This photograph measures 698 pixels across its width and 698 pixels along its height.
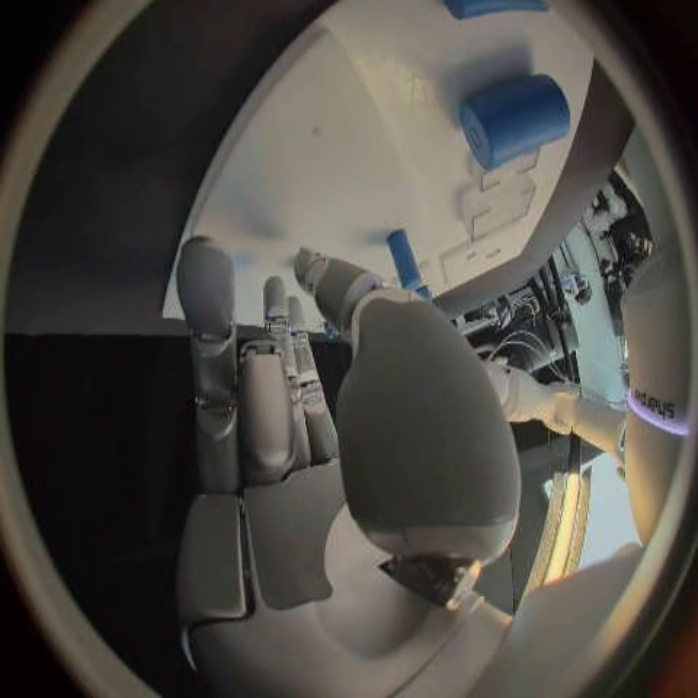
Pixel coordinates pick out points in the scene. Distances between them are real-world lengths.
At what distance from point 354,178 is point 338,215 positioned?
0.03 meters

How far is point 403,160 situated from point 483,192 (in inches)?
2.86

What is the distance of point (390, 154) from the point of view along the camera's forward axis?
0.306 ft

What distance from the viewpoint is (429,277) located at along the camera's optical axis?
0.26 metres

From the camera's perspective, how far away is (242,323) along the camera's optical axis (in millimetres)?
225

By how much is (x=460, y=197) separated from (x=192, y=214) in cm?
19.9

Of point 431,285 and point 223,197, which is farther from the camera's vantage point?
point 431,285

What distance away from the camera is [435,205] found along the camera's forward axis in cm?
13.8

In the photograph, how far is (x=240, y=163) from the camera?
0.07 metres

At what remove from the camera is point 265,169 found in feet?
0.27

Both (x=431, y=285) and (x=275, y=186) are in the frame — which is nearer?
(x=275, y=186)

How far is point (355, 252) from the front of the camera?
17.4 centimetres

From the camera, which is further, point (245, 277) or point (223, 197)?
point (245, 277)

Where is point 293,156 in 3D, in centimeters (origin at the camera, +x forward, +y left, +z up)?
(8.1, 2.7, 8.0)

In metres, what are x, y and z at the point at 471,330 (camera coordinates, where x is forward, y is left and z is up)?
(1.511, -1.123, 0.119)

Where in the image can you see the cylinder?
(512, 119)

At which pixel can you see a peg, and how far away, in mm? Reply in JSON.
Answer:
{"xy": [406, 261], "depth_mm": 136}

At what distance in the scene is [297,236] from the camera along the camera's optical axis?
0.14 m

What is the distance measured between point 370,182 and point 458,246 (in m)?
0.15
